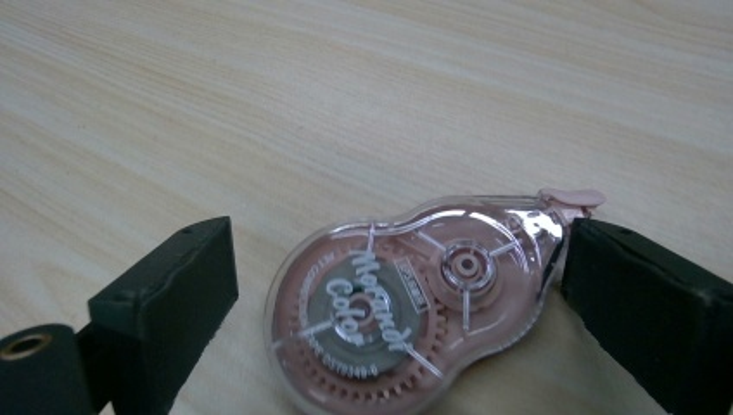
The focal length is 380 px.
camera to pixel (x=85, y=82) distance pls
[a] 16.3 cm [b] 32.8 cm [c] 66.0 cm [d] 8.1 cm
a
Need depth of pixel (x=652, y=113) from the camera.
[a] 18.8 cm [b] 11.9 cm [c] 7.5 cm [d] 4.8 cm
b
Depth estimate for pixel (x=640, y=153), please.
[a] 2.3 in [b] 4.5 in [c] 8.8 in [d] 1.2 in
b
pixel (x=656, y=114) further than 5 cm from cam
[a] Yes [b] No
a
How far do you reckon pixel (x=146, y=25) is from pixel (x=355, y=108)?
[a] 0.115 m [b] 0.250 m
a
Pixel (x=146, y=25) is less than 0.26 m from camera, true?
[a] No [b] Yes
b
